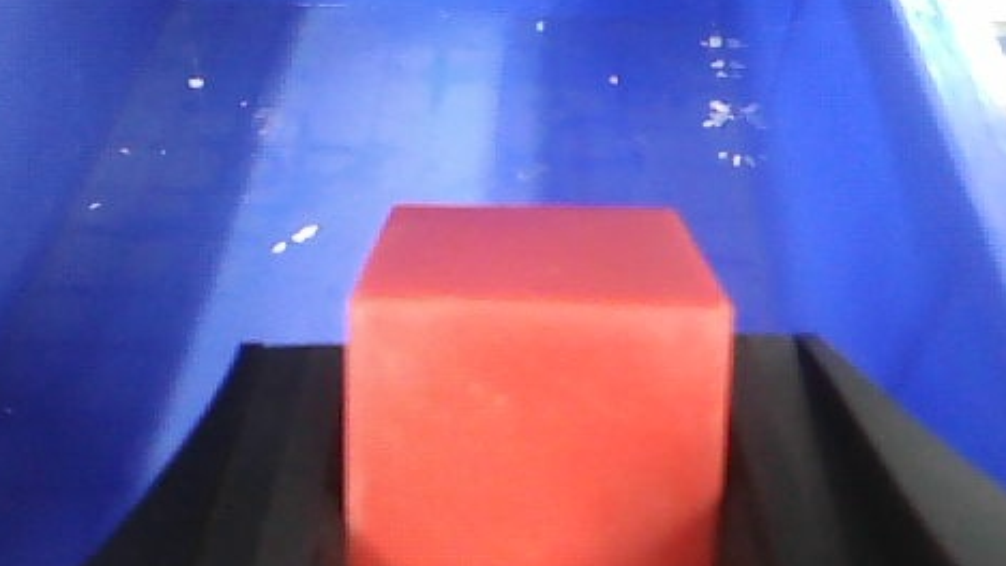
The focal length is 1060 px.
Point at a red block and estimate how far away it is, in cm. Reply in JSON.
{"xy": [537, 432], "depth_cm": 9.6}
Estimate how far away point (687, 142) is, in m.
0.53
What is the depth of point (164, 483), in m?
0.09
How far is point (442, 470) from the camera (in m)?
0.10
